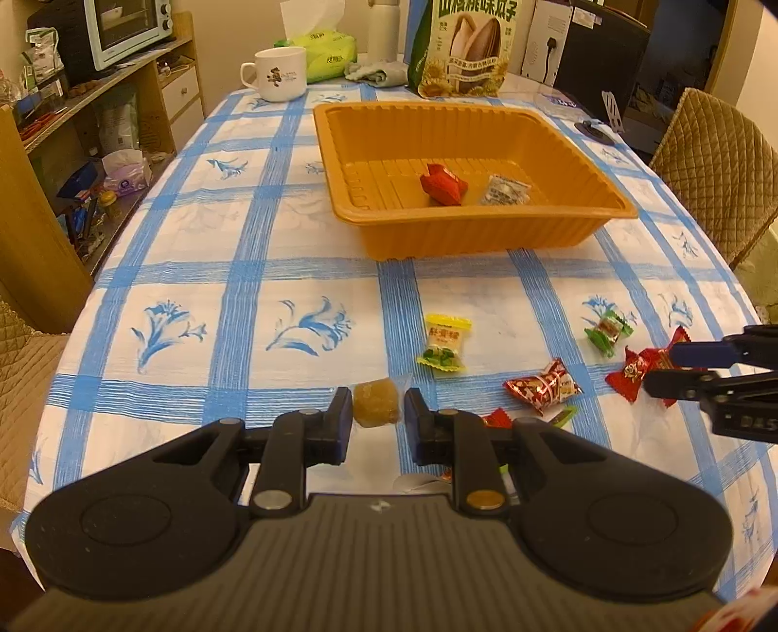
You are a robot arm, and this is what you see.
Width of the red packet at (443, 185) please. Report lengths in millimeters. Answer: approximately 42 millimeters
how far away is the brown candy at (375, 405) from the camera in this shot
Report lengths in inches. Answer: approximately 5.4 inches
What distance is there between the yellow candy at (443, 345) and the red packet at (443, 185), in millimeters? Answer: approximately 162 millimeters
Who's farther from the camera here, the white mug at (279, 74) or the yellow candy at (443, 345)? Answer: the white mug
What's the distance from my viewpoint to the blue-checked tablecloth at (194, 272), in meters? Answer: approximately 0.269 meters
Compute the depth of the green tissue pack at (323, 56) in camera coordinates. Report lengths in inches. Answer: approximately 21.3 inches
